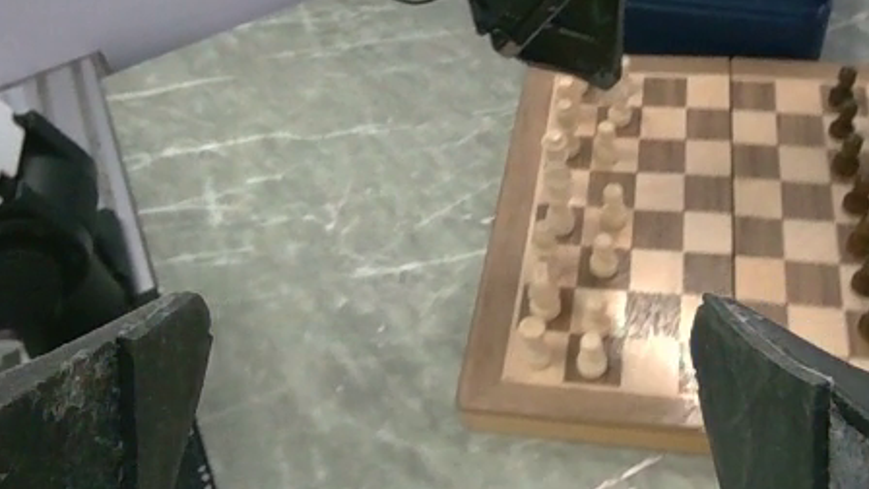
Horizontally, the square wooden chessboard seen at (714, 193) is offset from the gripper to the right.
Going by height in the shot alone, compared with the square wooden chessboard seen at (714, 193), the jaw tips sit lower.
